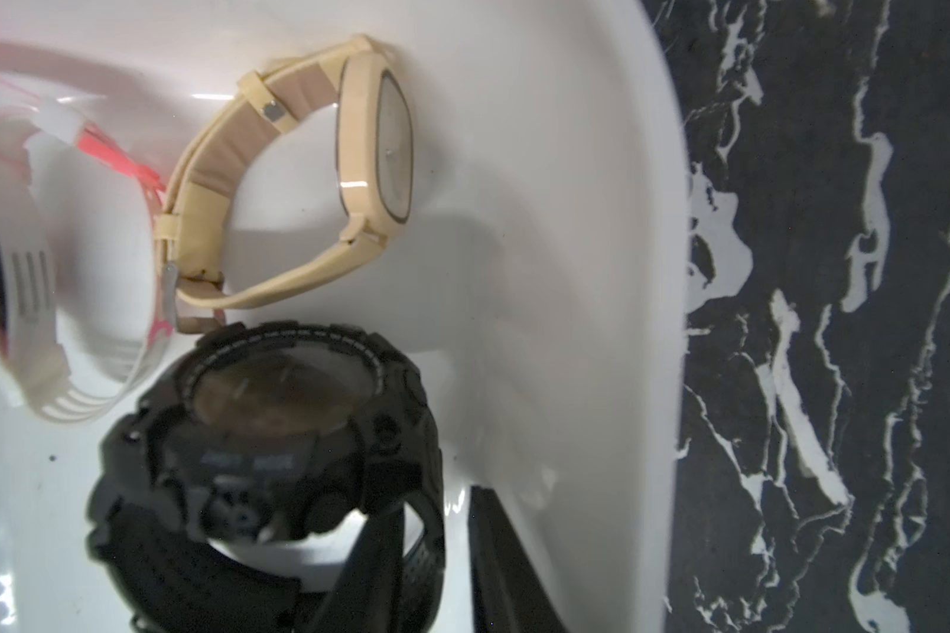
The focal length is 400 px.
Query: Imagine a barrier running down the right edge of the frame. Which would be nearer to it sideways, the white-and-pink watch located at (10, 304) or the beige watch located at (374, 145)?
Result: the beige watch
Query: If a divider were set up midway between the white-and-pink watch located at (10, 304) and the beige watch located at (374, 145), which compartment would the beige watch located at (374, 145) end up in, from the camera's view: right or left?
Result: right
